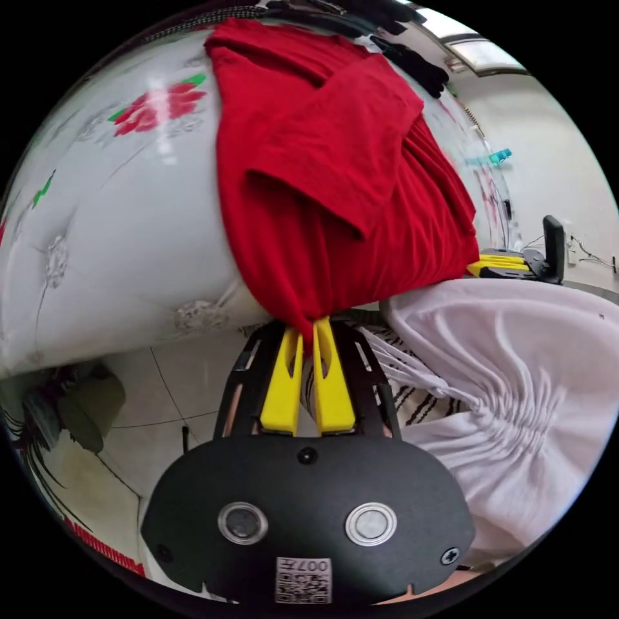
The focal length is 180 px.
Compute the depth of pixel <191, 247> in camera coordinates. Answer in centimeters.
About 8 cm from the camera.
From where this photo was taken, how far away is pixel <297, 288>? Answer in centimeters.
It's about 11 cm away.
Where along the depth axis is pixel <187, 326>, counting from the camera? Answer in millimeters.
I'd say 94 mm.
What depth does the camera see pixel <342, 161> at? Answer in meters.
It's 0.09 m away.
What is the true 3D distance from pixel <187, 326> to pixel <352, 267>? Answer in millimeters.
Close to 115 mm.
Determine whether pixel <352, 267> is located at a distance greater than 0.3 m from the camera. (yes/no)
no
